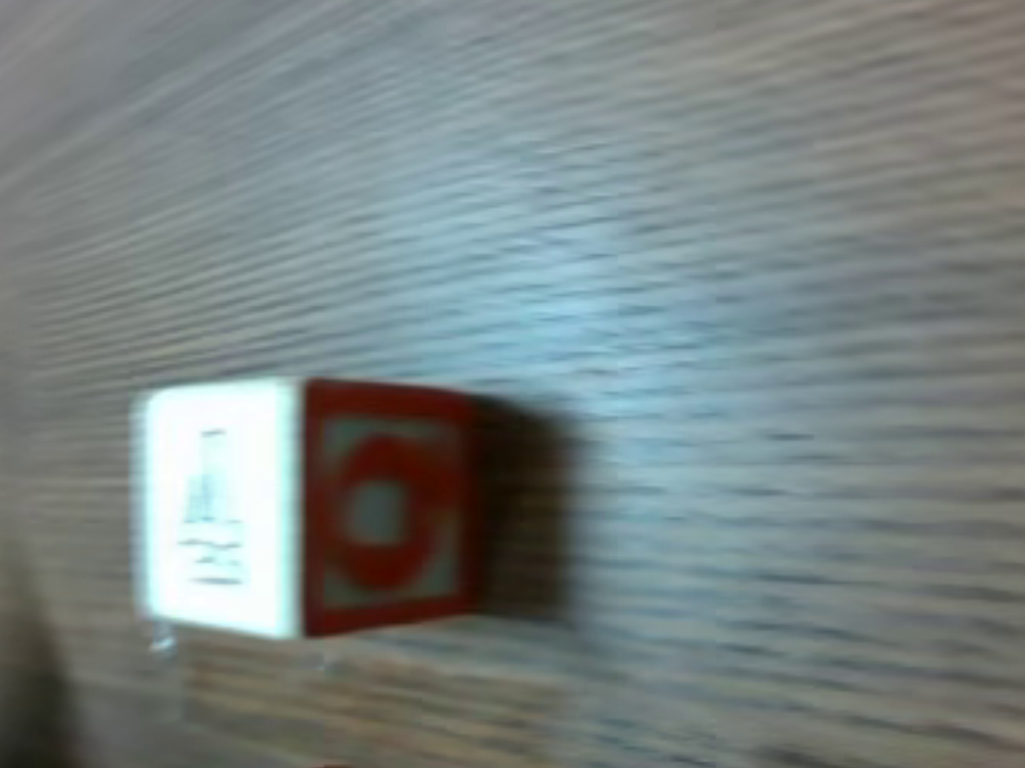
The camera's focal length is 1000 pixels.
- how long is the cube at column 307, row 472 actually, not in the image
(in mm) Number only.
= 42
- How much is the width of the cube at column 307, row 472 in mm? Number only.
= 28
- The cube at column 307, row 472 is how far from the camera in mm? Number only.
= 110
